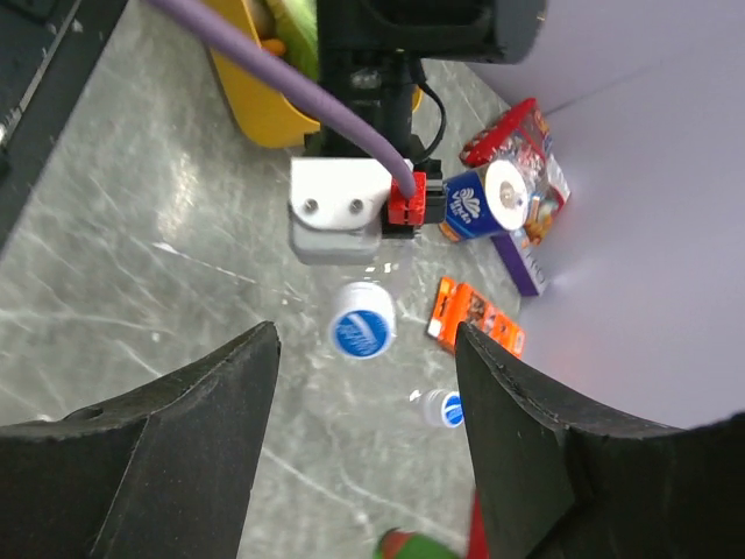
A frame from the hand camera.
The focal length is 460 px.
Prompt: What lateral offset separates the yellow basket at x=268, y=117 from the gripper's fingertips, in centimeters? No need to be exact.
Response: left 11 centimeters

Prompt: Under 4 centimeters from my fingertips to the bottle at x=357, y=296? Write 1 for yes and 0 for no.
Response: 0

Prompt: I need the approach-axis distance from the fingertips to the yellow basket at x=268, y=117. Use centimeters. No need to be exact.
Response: ~34 centimeters

